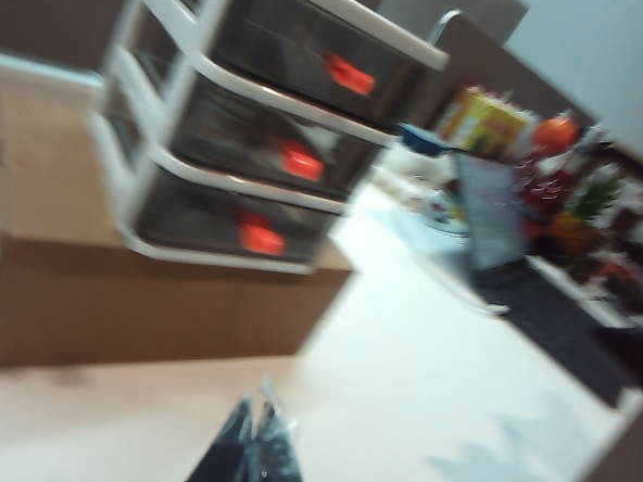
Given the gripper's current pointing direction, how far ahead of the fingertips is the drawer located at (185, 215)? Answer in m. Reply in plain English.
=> It's 0.167 m.
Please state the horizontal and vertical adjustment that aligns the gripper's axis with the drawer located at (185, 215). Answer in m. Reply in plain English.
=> Move the gripper 0.056 m to the left and 0.045 m down.
